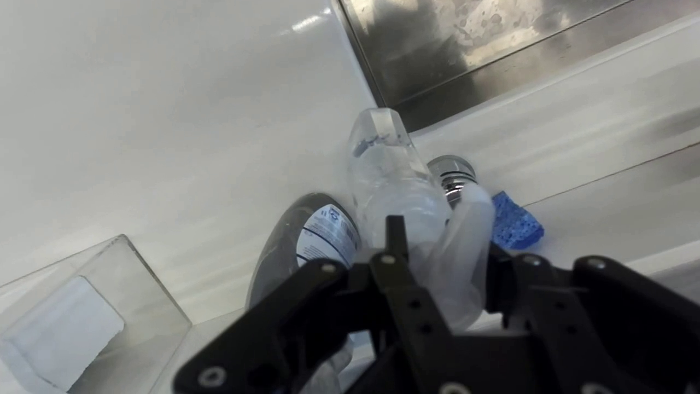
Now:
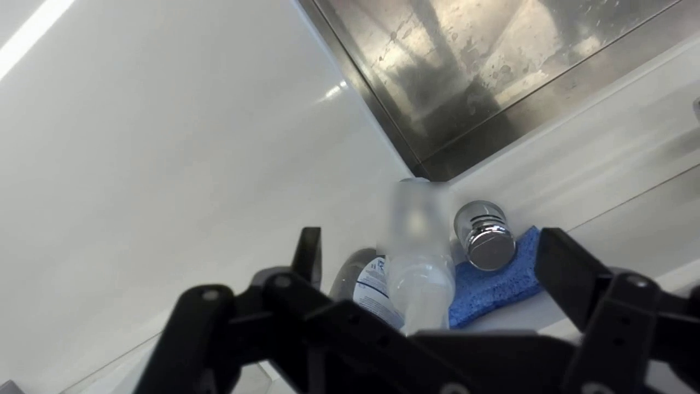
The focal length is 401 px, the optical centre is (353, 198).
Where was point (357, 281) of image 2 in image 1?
[304, 227]
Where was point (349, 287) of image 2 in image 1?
[292, 232]
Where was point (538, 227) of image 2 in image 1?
[507, 194]
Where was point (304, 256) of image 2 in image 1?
on the gripper
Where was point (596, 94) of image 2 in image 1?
[598, 54]
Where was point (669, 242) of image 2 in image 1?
[647, 225]
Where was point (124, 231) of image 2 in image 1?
[17, 134]
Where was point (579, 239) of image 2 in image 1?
[548, 212]
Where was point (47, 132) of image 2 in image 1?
out of view
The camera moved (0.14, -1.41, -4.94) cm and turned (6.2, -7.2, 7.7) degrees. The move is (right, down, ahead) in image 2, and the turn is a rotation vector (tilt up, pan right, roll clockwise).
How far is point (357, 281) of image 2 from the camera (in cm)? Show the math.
Match in image 1: (304, 227)
Lens distortion: small
Corrected for the turn = (304, 227) rotated by (-6.2, 7.2, -7.7) degrees = (361, 274)
Shift in y = 274 − 281 = -7 px, too small to triangulate
Depth by eye ≈ 31.4 cm
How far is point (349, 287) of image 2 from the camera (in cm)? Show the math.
Match in image 1: (292, 232)
Lens distortion: small
Corrected for the turn = (292, 232) rotated by (-6.2, 7.2, -7.7) degrees = (350, 280)
Shift in y = 280 − 287 = -7 px, too small to triangulate
Depth by eye ≈ 30.9 cm
